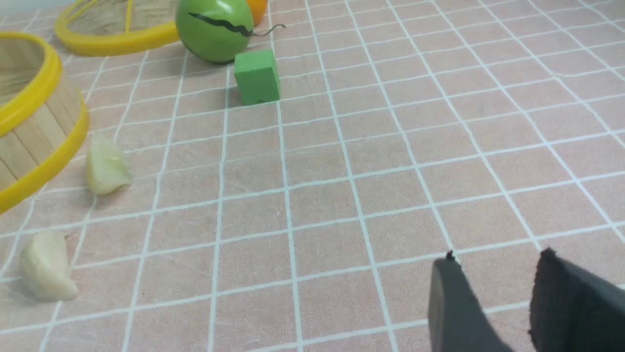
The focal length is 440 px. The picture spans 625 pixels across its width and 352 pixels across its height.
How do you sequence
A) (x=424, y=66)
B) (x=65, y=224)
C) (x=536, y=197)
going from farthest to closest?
(x=424, y=66), (x=65, y=224), (x=536, y=197)

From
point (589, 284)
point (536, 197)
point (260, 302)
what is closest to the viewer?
point (589, 284)

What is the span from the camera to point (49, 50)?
382mm

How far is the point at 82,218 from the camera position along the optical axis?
0.319 meters

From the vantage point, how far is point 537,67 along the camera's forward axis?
383mm

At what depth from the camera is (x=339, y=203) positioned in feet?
0.980

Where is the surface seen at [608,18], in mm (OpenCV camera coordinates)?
(275, -159, 427)

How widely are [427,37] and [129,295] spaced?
1.172ft

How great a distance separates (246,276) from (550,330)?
19.4 centimetres

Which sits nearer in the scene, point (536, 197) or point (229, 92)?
point (536, 197)

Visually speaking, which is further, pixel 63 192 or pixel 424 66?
pixel 424 66

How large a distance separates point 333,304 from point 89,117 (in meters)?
0.310

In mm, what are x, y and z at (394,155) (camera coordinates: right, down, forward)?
(53, -21, 328)

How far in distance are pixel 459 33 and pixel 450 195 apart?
227mm

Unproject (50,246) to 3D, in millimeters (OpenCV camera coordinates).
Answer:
(-173, 40, 284)

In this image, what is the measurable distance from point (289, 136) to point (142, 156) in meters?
0.121

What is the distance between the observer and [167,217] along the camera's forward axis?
0.310 m

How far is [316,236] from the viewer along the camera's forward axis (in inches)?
11.08

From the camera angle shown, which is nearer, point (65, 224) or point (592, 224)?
point (592, 224)

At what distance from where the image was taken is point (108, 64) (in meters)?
0.490

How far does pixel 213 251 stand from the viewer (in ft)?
0.928

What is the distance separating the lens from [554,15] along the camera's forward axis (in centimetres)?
44.3

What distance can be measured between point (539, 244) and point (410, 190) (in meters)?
0.084
